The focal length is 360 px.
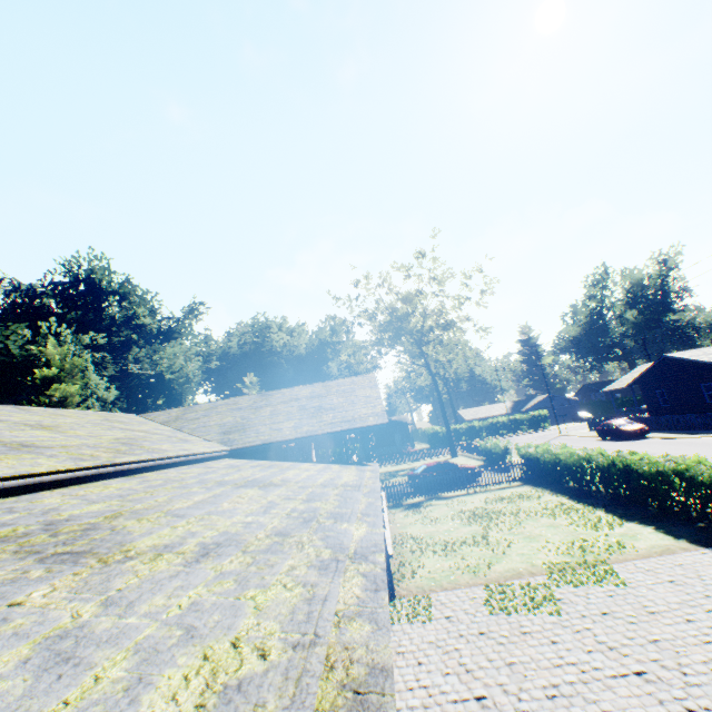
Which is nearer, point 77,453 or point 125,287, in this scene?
point 77,453

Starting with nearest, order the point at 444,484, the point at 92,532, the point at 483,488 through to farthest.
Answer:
the point at 92,532
the point at 483,488
the point at 444,484

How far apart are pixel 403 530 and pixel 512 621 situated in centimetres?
824

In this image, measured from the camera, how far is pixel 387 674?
48.9 inches

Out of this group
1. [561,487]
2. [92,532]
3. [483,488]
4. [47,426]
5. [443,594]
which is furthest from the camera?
[483,488]

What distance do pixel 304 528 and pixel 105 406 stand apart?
44.4 m

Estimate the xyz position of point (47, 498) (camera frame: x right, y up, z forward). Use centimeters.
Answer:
(-335, -155, 387)

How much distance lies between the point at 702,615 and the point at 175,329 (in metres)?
51.3

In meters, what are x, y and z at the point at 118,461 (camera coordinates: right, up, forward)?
(-3.64, -1.61, 5.46)

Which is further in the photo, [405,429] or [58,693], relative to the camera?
[405,429]

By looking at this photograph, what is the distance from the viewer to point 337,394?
1317cm

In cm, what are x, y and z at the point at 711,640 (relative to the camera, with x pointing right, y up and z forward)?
(595, -476, 596)

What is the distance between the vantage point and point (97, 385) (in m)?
36.2

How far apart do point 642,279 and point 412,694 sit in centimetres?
9895

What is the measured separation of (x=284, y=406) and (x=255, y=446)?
320 centimetres

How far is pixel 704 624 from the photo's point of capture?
636cm

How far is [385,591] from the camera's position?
1.89m

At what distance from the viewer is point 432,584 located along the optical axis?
9750 mm

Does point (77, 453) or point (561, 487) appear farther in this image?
point (561, 487)

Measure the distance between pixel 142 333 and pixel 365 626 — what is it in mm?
48209

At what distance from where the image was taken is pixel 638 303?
3059 inches

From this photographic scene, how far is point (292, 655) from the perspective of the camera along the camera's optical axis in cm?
133

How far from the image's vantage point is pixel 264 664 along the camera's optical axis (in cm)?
127
